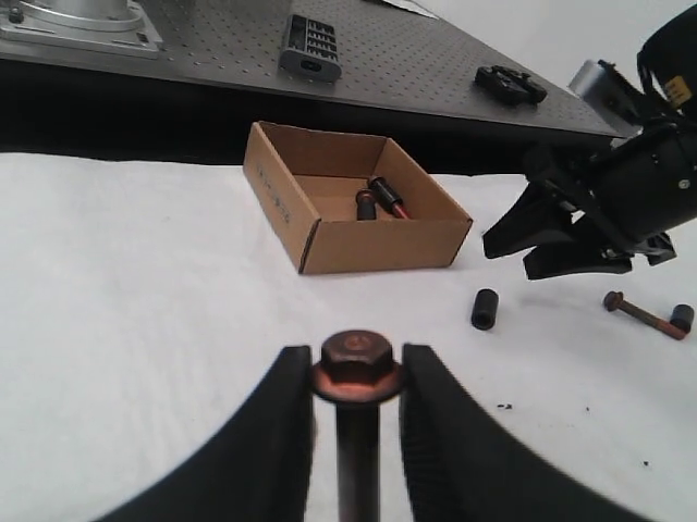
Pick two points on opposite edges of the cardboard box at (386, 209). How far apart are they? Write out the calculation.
Real size ≈ 18.3 cm
Edge pixels: (256, 194), (470, 220)
Apparent size = √((470 - 256)² + (220 - 194)²) = 216 px
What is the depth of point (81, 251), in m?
0.352
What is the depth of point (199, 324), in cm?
33.0
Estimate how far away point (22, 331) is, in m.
0.290
